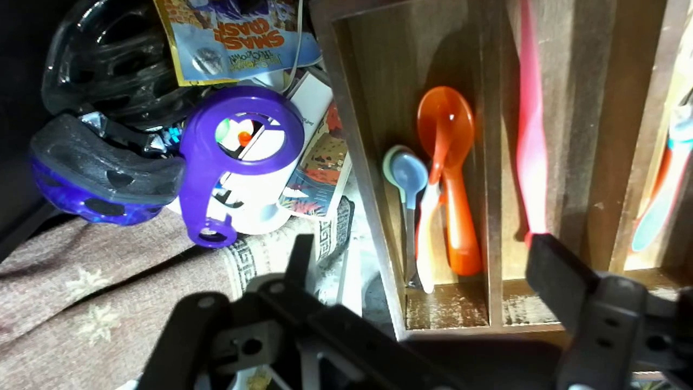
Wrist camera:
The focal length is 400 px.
Question: Can you see whether the orange spoons at 462,239 or pixel 606,363 is farther from the camera? Format: JSON
Answer: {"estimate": "orange spoons at 462,239"}

Question: Which is further off, pixel 45,346 or the utensil organizer at 446,310? Format: JSON
Answer: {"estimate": "pixel 45,346"}

Question: Find the depth of pixel 196,137. Report lengths in inches. Format: JSON
Answer: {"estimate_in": 26.4}

Question: From where this photo was taken, how far away is pixel 334,31 (inches)? Format: JSON
Answer: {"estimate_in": 6.9}

